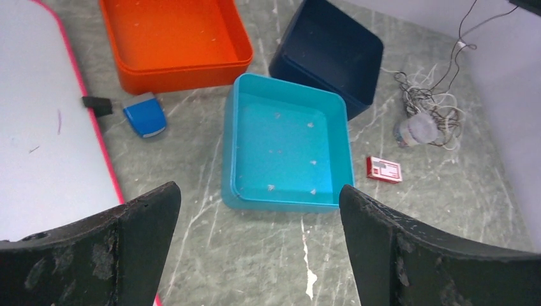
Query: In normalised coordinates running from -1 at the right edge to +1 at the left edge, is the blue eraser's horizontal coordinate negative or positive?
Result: positive
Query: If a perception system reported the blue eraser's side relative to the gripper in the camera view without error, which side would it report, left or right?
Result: left
